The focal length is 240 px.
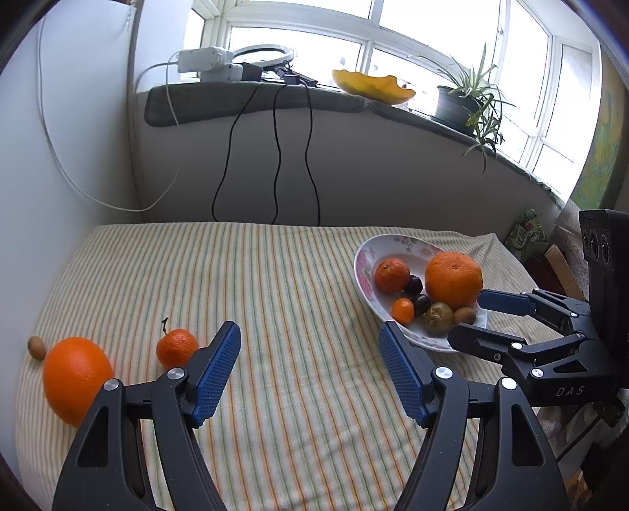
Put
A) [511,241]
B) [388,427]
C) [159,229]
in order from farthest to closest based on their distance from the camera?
[511,241] → [159,229] → [388,427]

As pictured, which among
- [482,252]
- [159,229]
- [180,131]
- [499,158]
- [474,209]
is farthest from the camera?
[474,209]

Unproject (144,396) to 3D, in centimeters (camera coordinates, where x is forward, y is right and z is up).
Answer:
(6.0, -5.8, -4.7)

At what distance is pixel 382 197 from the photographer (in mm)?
532

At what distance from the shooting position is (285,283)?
26.2 centimetres

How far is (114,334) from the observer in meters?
0.169

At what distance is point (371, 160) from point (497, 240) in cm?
34.4

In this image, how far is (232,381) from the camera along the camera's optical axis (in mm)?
172

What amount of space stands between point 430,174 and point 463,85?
0.310 m

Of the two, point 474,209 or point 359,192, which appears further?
point 474,209

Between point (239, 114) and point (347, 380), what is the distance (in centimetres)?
42.6

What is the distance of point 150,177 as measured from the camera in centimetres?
39.9

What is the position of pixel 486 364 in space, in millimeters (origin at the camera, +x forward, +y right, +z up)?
(205, 204, -120)

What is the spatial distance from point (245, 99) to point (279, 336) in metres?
0.383

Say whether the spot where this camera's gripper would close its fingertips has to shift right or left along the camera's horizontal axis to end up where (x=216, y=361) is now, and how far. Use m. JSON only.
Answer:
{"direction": "left", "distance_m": 0.036}

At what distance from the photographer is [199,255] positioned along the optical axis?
0.880 ft

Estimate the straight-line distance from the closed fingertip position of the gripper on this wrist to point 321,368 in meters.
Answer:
0.086

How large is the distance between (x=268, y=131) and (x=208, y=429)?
433mm

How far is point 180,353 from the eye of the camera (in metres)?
0.152

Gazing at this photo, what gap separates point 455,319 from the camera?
216mm

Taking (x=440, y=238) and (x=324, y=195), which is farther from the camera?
(x=324, y=195)

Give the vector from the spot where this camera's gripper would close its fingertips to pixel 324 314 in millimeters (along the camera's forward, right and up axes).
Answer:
(108, 15, -19)

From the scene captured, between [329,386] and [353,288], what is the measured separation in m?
0.121

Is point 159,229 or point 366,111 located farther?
point 366,111

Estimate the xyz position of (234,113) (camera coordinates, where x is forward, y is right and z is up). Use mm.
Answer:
(353, -132, 259)

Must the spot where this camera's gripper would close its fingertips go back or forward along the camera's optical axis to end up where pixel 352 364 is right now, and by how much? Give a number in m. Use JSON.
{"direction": "forward", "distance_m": 0.069}

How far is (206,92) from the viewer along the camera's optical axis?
1.062 ft
